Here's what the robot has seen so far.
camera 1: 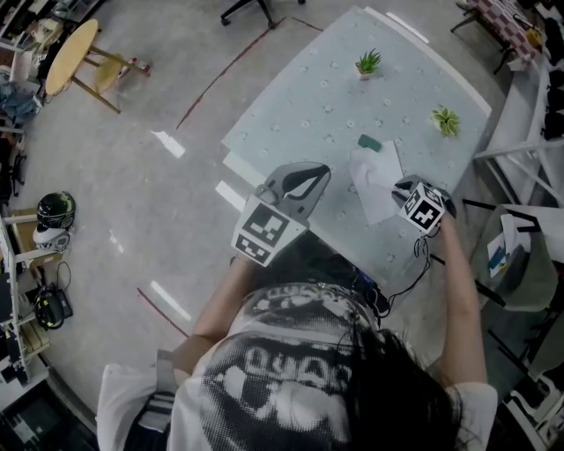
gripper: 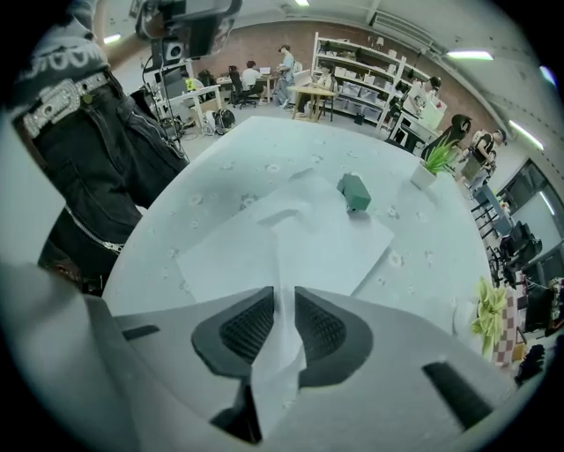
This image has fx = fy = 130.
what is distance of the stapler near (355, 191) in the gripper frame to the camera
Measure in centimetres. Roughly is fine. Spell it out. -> Fourteen centimetres.
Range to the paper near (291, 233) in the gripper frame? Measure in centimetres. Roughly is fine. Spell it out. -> Thirteen centimetres.
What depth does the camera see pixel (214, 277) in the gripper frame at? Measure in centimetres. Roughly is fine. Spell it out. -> Twelve centimetres.
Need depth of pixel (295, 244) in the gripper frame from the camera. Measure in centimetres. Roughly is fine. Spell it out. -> Thirteen centimetres.
